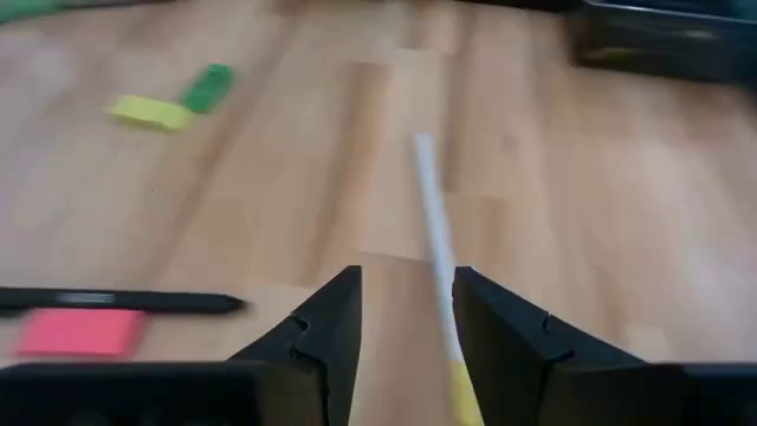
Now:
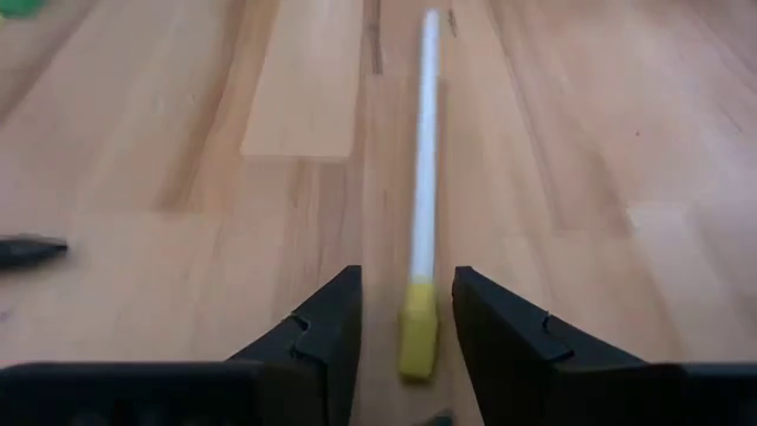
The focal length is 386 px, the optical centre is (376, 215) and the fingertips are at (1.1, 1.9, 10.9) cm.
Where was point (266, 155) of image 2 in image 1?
[372, 252]
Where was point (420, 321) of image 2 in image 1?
[465, 388]
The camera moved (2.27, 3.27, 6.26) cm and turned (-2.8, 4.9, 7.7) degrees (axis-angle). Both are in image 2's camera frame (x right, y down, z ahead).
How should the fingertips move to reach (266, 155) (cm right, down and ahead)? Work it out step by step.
Match in image 1: (372, 252)
Lens distortion: small
Without the rotation = (372, 252) rotated by (2.8, -4.9, -7.7) degrees = (343, 236)
Disparity in y = 236 − 155 = 81 px
Pixels from centre = 236 − 215 = 21 px
Depth = (focal length × move down − pixels from centre × move ahead) / disparity = (386 × 3.27 − 21 × 6.26) / 81 = (1262.22 − 131.46) / 81 = 1130.76 / 81 = 14.0 cm
Right of the camera = (x − centre x) × depth / focal length = (266 − 376) × 14.0 / 386 = -4.0 cm
Down from the camera = (y − centre y) × depth / focal length = (155 − 215) × 14.0 / 386 = -2.2 cm
Offset = (right, down, depth) − fingertips = (-4.0, -2.2, 14.0) − (1.1, 1.9, 10.9) = (-5.1, -4.1, 3.1) cm
Between the fingers? no
